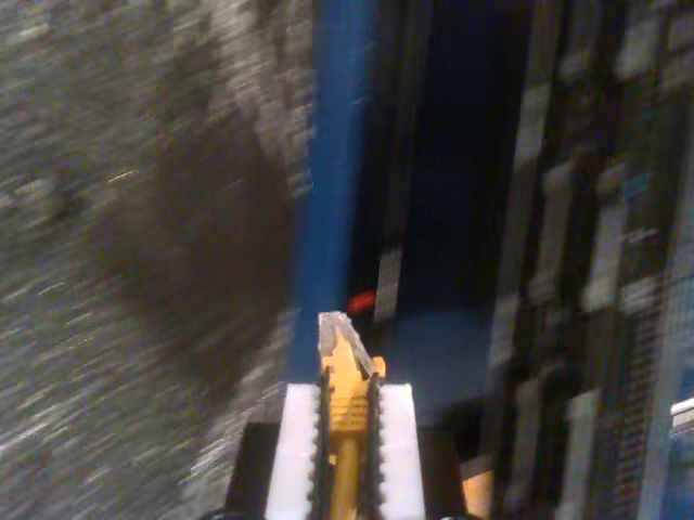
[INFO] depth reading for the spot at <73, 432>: 29.7cm
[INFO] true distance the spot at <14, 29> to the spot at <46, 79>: 2.1cm
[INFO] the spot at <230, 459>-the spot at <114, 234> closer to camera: the spot at <114, 234>
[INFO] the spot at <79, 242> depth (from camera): 28.8cm
